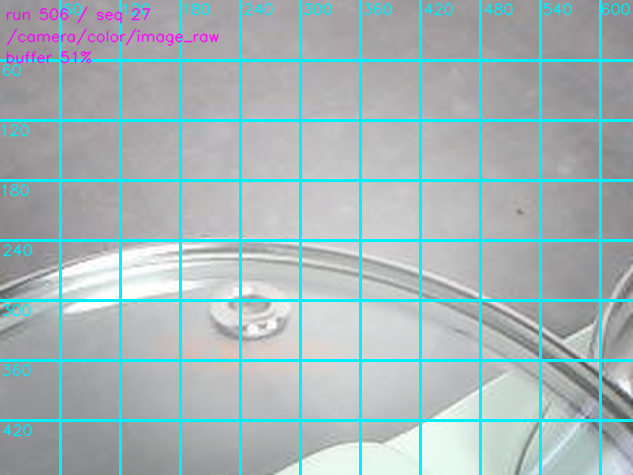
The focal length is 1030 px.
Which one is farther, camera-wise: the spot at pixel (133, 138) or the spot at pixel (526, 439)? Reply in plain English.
The spot at pixel (133, 138) is the farther one.
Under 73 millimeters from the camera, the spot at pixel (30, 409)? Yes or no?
No
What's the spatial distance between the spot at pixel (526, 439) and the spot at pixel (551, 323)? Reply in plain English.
Approximately 122 millimeters.
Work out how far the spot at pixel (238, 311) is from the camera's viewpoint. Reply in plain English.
The spot at pixel (238, 311) sits about 176 millimeters away.
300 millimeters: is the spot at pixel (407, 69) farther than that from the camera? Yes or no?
Yes
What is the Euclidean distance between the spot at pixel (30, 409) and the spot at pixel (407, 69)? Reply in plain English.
Approximately 444 millimeters.
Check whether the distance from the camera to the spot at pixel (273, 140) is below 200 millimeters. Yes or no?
No
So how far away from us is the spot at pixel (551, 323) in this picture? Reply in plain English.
About 487 millimeters.
